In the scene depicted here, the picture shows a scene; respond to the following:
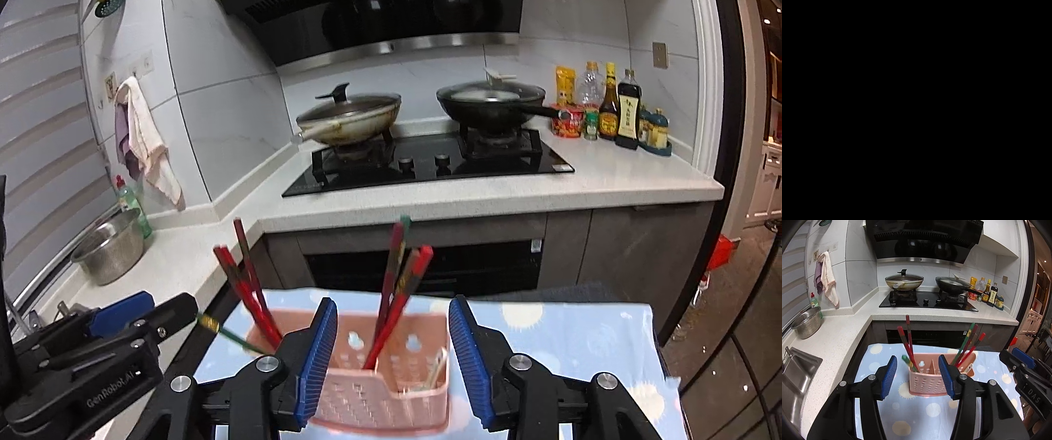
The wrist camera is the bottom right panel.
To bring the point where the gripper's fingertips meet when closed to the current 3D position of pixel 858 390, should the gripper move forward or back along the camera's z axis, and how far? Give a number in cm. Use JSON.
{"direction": "back", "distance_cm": 6.7}

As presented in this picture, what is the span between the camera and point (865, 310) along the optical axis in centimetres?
63.9

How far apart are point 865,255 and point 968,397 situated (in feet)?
3.17

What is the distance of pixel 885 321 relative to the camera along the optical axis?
64.2cm

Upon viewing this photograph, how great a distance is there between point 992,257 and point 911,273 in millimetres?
1083

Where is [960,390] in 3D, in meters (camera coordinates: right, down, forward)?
(0.032, 0.045, 0.063)

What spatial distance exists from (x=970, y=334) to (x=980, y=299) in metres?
0.99

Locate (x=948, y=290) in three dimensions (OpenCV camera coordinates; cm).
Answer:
(26.0, -32.2, 78.3)

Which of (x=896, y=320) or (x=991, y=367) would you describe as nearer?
(x=991, y=367)

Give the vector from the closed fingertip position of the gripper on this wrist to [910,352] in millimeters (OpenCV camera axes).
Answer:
(-15, 18, 107)

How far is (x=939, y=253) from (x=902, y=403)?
43.76 inches

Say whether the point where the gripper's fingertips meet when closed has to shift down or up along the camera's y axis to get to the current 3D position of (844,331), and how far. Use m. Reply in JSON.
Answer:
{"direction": "up", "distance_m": 0.025}

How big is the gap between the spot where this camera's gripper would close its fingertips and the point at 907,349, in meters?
0.10

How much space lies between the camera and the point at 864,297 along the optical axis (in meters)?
0.73

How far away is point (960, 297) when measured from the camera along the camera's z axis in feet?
2.95

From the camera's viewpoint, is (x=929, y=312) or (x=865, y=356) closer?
(x=865, y=356)

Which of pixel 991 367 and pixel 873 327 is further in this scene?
pixel 873 327

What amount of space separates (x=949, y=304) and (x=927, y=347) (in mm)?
473

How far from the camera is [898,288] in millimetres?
733

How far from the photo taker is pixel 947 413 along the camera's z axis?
234 millimetres

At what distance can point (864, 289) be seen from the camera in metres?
0.73

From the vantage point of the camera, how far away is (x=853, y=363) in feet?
1.22

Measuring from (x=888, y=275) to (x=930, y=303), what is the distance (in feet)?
2.00

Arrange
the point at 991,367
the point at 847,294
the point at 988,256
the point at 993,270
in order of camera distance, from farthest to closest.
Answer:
the point at 993,270, the point at 988,256, the point at 847,294, the point at 991,367

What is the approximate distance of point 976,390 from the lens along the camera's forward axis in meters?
0.06

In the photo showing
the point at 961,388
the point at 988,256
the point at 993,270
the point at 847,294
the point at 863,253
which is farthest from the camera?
the point at 993,270

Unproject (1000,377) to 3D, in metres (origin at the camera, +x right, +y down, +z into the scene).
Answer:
(0.377, 0.217, 0.320)
